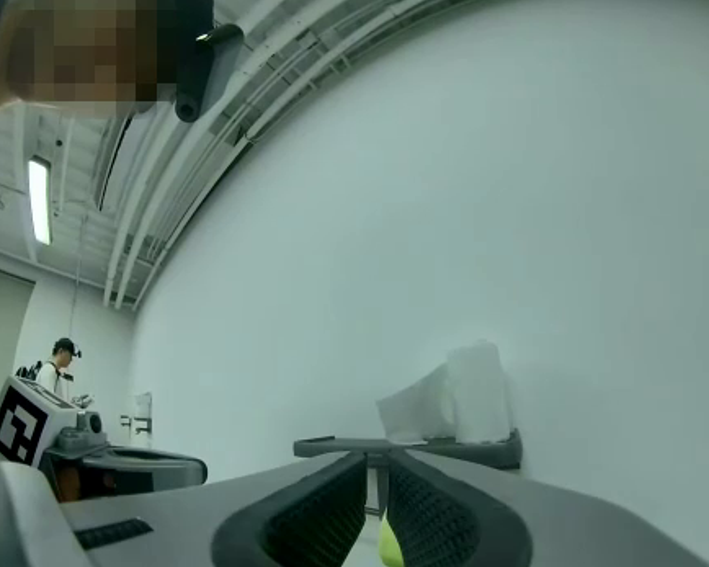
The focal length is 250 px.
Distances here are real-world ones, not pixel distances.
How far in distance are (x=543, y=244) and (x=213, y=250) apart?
1.26 meters

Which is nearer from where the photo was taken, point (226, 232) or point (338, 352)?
point (338, 352)

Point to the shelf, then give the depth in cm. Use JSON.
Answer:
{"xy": [469, 448], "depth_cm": 17.0}

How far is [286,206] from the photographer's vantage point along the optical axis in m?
0.77

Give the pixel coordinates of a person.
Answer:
(64, 365)

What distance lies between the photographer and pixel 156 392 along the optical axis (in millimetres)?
1200

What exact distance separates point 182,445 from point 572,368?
1.23 meters

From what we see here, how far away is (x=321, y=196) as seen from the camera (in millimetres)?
662

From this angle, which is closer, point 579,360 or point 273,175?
point 579,360

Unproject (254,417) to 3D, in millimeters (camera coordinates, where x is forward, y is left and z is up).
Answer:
(515, 247, -308)

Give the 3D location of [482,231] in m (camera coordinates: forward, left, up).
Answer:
(0.342, -0.188, 0.083)

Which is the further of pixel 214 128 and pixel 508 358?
pixel 214 128

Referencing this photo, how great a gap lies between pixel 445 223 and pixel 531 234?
0.448 ft

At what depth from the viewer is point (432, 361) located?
31.5 cm

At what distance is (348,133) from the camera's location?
724 mm

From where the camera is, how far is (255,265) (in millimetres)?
754

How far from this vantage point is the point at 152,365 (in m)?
1.41

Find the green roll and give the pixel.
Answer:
(389, 546)

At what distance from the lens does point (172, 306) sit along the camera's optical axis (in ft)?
4.57

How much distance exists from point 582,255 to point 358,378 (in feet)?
1.21
